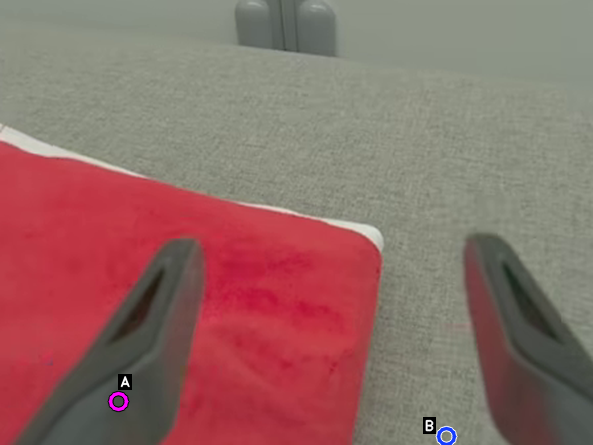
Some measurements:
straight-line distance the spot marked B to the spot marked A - 126 mm
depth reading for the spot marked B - 182 mm
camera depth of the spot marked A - 80 mm
